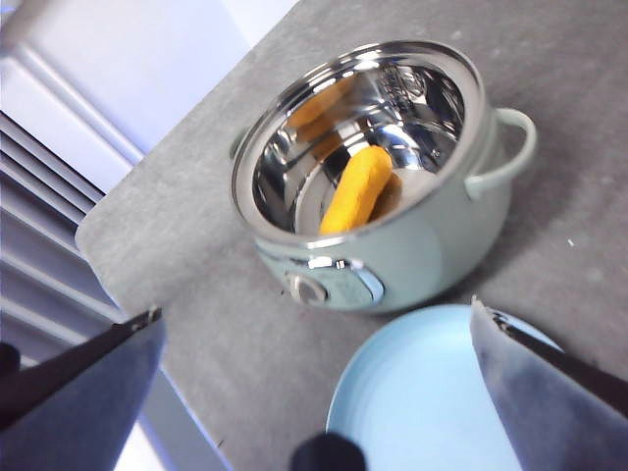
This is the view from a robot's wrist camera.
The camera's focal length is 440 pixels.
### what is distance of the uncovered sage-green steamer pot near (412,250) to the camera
About 33.1cm from the camera.

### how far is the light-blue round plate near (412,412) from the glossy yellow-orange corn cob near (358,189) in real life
roughly 19.8cm

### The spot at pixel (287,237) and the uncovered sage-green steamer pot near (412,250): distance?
About 9.5cm, straight-line.

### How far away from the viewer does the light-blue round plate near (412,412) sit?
35.7cm or so.

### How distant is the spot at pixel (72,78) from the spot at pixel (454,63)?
About 121.9cm.

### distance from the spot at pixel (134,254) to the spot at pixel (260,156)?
Roughly 32.6cm.

